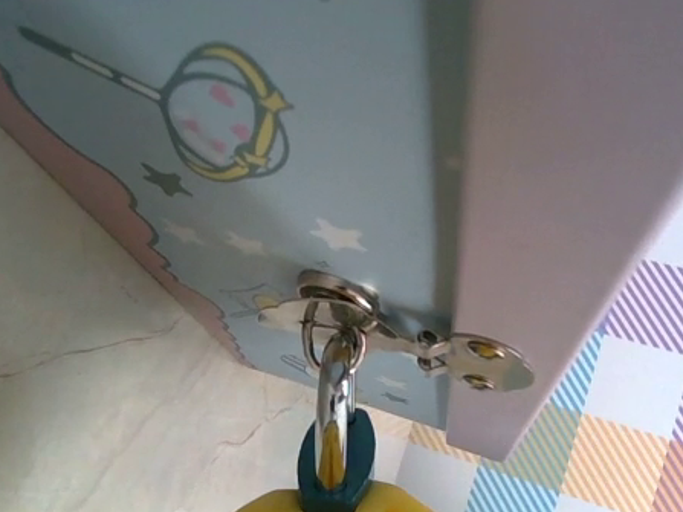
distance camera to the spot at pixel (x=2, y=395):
9 centimetres.
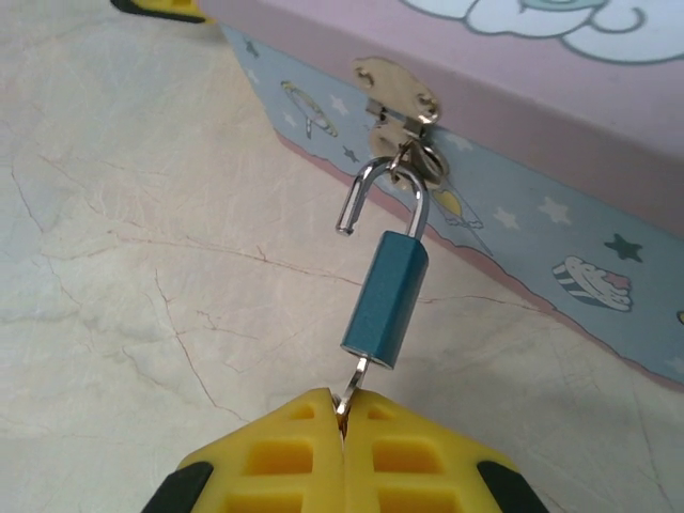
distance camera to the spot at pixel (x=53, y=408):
14 centimetres.
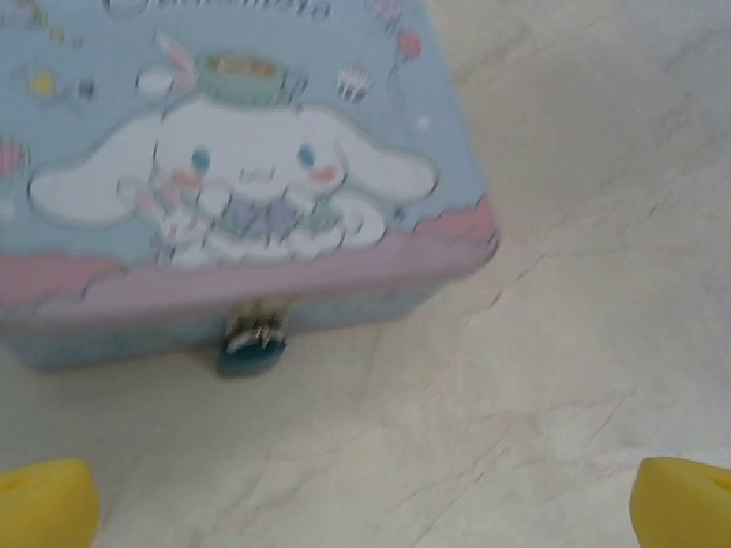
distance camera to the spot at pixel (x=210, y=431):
21 centimetres.
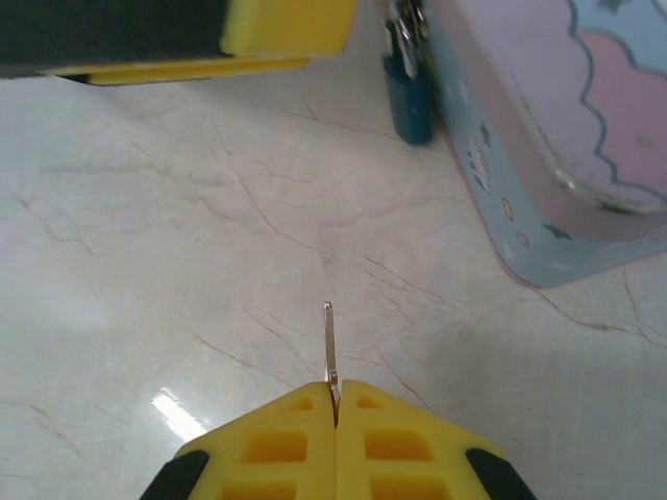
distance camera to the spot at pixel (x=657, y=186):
6 centimetres.
